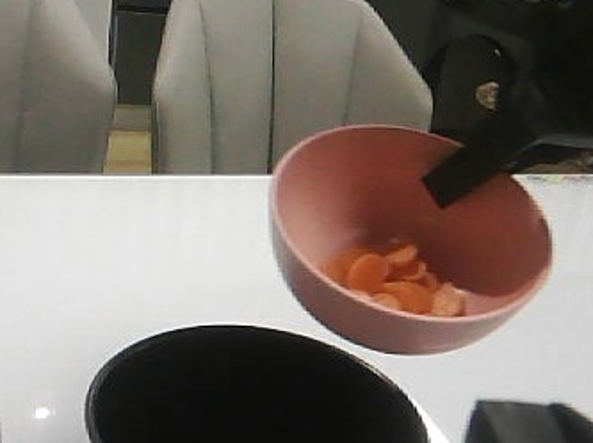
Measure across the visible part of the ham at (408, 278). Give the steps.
Real size ≈ 6.4 cm
Edges: (332, 263), (460, 288)
Apparent size = √((460 − 332)² + (288 − 263)²) = 130 px
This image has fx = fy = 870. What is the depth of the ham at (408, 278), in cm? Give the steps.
Depth = focal length × real size ÷ apparent size = 870 × 6.4 ÷ 130 = 42.8 cm
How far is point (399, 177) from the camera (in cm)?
45.1
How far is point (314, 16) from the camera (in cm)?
145.3
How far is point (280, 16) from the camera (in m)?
1.452
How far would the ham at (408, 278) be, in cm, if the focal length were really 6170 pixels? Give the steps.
Depth = focal length × real size ÷ apparent size = 6170 × 6.4 ÷ 130 = 303.8 cm
